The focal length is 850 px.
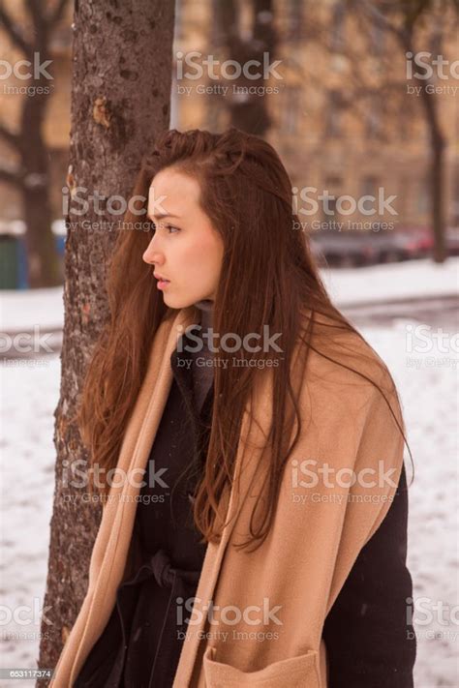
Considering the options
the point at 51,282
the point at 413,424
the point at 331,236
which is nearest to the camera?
the point at 413,424

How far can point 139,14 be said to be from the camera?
8.84ft

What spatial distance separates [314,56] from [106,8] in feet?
73.2

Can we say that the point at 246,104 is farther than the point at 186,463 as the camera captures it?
Yes

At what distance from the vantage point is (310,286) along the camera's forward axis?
2.05 metres

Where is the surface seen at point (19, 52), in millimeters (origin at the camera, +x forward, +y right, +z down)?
(16375, -4046, -5625)

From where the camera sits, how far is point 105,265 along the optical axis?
271 centimetres

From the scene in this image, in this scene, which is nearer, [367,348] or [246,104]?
[367,348]

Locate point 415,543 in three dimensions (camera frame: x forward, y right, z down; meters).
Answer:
(4.98, 1.10, 1.17)

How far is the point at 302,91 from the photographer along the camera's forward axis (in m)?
21.4

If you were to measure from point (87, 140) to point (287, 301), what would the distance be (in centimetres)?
110

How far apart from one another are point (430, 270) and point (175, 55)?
845 cm

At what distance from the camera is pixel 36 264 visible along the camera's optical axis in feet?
55.3

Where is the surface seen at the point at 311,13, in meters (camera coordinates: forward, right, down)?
(18.84, 1.82, -7.36)

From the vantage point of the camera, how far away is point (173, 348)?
219 cm

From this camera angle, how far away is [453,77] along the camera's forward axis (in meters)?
21.7

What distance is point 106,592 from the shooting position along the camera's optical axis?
2.17 m

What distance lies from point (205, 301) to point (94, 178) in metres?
0.83

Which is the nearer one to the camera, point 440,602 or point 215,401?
point 215,401

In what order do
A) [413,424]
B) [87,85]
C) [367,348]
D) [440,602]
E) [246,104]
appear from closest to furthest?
1. [367,348]
2. [87,85]
3. [440,602]
4. [413,424]
5. [246,104]

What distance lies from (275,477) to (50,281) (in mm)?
15684

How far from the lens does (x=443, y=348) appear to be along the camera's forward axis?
1088 centimetres

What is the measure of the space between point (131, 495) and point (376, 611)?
0.66 metres
